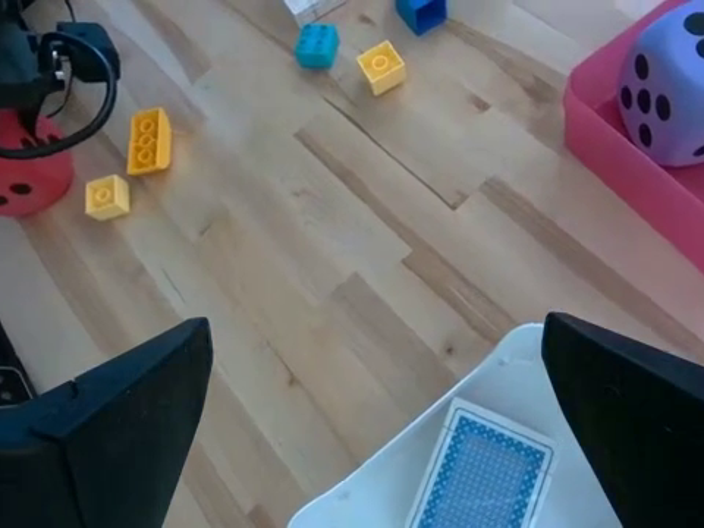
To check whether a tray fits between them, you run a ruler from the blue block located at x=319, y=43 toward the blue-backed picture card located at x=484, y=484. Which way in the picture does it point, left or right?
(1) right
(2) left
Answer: (1) right
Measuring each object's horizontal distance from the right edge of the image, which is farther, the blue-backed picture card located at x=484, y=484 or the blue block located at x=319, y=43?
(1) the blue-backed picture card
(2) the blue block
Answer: (2) the blue block
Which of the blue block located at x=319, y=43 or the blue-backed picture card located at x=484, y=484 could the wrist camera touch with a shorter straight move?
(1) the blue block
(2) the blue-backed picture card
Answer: (2) the blue-backed picture card
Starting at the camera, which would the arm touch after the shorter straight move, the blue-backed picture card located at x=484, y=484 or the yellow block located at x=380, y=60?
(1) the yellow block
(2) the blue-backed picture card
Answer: (2) the blue-backed picture card
